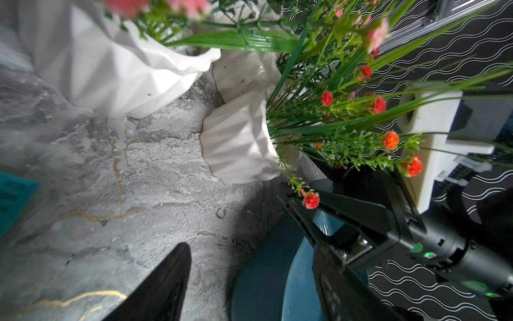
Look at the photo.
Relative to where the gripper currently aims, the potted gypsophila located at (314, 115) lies five centimetres right and five centimetres up.
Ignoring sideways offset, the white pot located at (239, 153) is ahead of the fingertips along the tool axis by nine centimetres.
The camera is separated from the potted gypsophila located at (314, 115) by fourteen centimetres.
